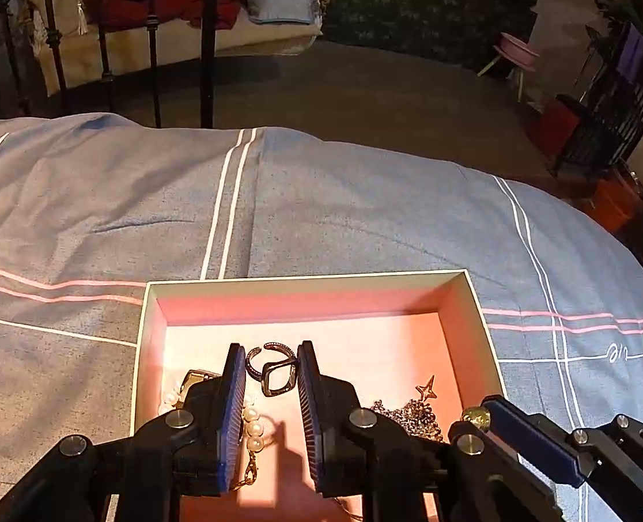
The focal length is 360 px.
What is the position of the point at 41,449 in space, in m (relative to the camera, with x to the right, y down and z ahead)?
(-0.163, 0.116, 0.140)

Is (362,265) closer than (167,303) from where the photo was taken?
No

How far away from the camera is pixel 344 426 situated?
7.8cm

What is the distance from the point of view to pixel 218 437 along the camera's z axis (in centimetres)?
7.2

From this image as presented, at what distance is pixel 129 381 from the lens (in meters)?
0.187

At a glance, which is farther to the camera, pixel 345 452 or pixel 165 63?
pixel 165 63

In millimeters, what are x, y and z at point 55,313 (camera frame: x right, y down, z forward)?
(-187, 38, 196)

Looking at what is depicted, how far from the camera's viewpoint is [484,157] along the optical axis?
1.514m

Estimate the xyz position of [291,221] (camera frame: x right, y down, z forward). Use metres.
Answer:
(-0.024, -0.032, 0.287)

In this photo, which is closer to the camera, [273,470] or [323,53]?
[273,470]

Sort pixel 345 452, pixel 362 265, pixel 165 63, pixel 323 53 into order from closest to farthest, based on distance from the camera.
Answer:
pixel 345 452 → pixel 362 265 → pixel 165 63 → pixel 323 53

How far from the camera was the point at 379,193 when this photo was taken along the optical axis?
0.332 m

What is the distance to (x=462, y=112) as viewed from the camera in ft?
5.805

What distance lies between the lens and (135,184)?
28.2 cm

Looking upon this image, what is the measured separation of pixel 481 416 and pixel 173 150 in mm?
334

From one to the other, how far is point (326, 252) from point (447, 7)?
259.1 centimetres

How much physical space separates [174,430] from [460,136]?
1.791m

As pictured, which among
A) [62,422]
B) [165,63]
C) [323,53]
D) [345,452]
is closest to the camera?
[345,452]

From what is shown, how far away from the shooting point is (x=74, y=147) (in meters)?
0.293

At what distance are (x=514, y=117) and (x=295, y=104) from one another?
5.058 ft

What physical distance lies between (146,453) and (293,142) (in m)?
0.331

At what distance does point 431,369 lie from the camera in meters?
0.229

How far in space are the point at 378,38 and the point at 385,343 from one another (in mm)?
2393
